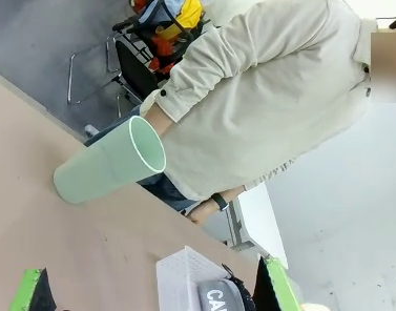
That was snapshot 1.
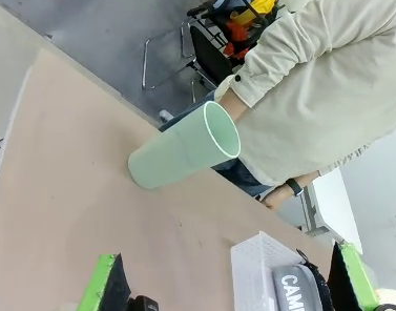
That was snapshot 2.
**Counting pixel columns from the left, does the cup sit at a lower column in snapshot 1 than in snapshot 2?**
yes

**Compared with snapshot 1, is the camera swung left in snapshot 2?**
yes

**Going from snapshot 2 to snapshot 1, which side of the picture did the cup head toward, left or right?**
left

